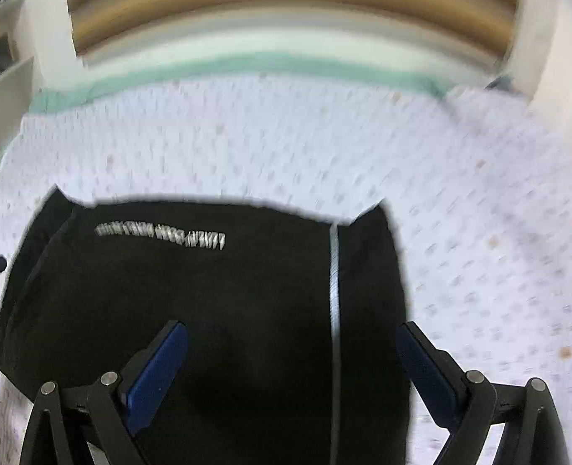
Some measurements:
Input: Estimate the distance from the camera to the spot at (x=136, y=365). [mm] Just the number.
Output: 72
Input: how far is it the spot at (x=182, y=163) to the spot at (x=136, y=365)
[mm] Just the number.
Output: 423
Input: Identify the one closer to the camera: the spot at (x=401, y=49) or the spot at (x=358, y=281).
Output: spot at (x=358, y=281)
